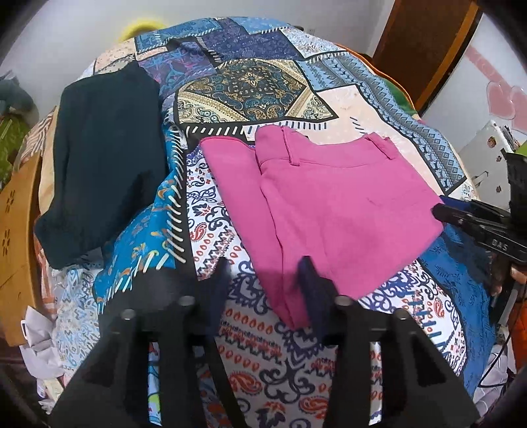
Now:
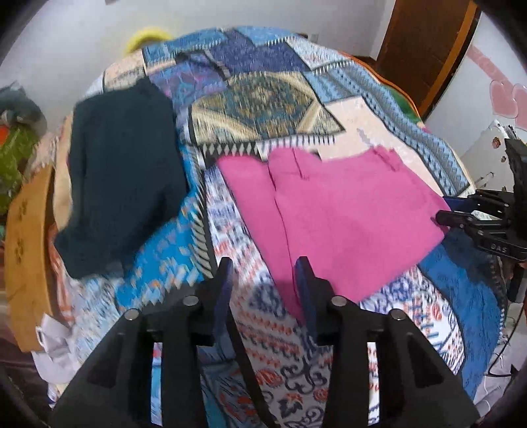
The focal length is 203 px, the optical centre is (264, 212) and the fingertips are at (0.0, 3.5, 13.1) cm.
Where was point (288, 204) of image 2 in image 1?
[274, 189]
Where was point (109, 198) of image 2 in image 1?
[90, 184]
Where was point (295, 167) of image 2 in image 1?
[284, 150]
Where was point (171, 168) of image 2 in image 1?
[152, 151]
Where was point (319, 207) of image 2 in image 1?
[309, 195]
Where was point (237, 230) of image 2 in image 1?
[216, 214]
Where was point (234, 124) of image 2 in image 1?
[221, 108]
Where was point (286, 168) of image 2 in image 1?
[274, 152]
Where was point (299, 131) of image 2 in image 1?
[289, 116]
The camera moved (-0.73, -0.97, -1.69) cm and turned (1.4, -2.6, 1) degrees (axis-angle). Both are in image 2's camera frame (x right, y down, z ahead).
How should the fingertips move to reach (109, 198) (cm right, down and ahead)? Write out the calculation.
In image 1: (90, 184)
Lens distortion: too large to triangulate
Depth by eye: about 20.7 cm
Right of the camera: about -20.2 cm
Down from the camera: about -1.8 cm
Offset = (right, down, depth) - fingertips = (-20.2, -1.8, 20.7) - (0.0, 3.5, 13.1) = (-20.2, -5.3, 7.6) cm
If I closed now, would that point be between the fingertips? no
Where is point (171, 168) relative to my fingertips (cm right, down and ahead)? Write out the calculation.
In image 1: (152, 151)
Lens distortion: too large to triangulate
Depth by eye: about 20.2 cm
Right of the camera: about -10.1 cm
Down from the camera: about -4.7 cm
Offset = (right, down, depth) - fingertips = (-10.1, -4.7, 20.2) - (0.0, 3.5, 13.1) = (-10.1, -8.2, 7.1) cm
If I closed now, would that point be between the fingertips? no
